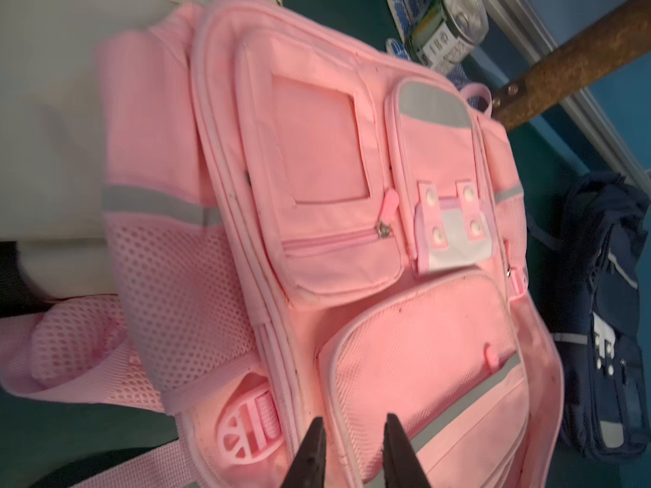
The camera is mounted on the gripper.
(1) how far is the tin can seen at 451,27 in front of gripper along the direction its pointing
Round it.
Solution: Approx. 28 cm
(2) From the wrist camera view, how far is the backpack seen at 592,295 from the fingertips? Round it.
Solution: Approx. 44 cm
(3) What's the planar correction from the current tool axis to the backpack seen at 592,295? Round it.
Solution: Right 33 cm, then down 13 cm
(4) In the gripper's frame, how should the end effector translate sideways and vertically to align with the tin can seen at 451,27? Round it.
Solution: Right 10 cm, then up 16 cm
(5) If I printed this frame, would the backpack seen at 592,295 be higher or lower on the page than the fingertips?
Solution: Higher
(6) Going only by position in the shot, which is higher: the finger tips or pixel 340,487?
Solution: The finger tips
